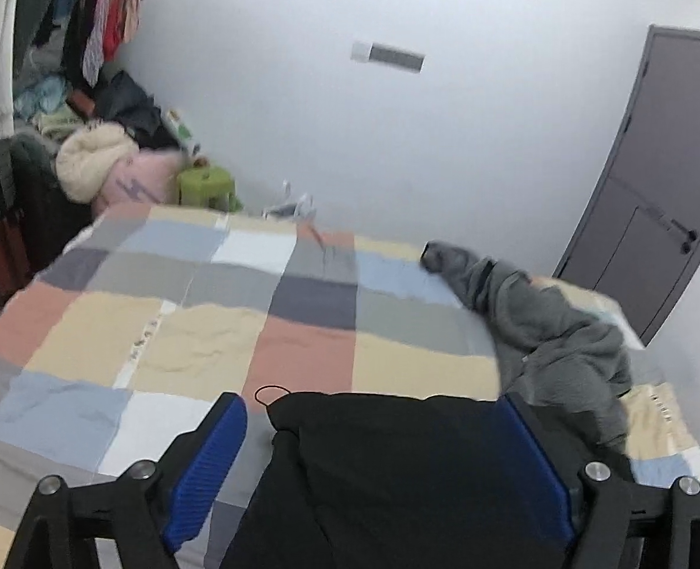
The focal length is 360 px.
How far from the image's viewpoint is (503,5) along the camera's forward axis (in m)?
1.266

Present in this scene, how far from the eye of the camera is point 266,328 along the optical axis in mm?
680

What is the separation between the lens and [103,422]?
42.6 cm

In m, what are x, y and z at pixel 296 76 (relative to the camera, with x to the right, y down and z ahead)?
(-0.268, -1.006, 1.536)

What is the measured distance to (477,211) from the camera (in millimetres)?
1929

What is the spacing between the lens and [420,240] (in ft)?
6.732

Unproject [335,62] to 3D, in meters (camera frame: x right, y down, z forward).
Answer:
(-0.081, -1.065, 1.499)

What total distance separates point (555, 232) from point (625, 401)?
156.3cm

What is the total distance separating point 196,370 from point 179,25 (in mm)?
1749

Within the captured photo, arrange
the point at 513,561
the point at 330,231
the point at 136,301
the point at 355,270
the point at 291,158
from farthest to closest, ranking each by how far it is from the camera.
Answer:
1. the point at 291,158
2. the point at 330,231
3. the point at 355,270
4. the point at 136,301
5. the point at 513,561

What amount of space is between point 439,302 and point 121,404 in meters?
0.720

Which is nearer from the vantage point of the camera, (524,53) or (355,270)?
(355,270)

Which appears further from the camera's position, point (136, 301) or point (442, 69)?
point (442, 69)

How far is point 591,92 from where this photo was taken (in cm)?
146.0

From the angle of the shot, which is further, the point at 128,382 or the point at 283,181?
the point at 283,181

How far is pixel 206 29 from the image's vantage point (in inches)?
53.45

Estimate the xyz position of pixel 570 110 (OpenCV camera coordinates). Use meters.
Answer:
(1.185, -0.971, 1.539)

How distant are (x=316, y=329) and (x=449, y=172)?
1.426m

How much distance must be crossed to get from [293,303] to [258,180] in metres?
1.297

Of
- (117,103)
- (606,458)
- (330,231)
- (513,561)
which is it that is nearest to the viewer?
(513,561)

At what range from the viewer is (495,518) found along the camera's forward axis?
271mm

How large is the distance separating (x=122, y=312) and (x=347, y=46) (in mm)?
1507

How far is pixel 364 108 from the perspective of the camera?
5.356 ft
